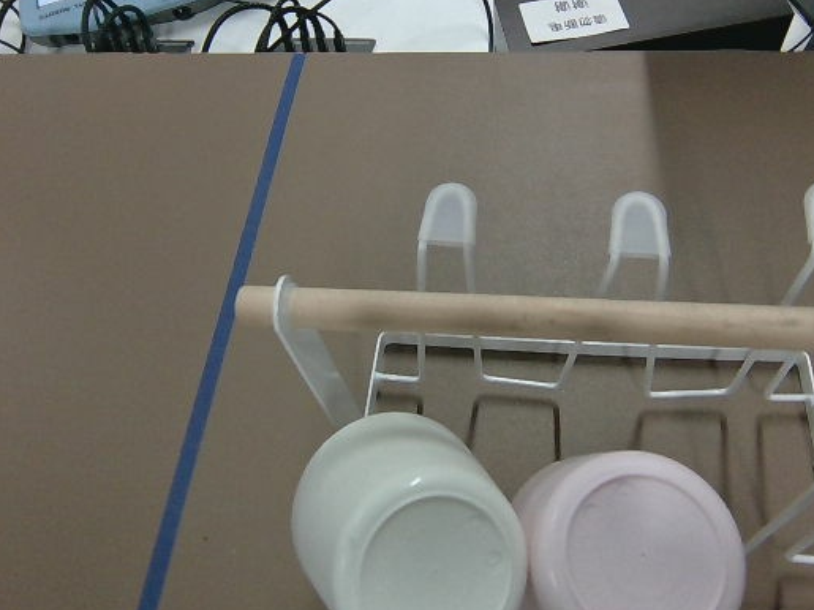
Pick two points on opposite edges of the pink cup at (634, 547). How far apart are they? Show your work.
Physical span ≈ 6.0 cm
Edges: (527, 547), (743, 547)
Span in pixels = 743 - 527 = 216 px
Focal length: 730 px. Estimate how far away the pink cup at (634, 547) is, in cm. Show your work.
Distance = focal length · physical span / span in pixels = 730 · 6.0 / 216 = 20.3 cm
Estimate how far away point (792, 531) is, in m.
0.348
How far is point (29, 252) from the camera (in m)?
0.468
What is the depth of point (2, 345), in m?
0.434
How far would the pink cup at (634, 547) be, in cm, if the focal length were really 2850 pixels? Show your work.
Distance = focal length · physical span / span in pixels = 2850 · 6.0 / 216 = 79.2 cm
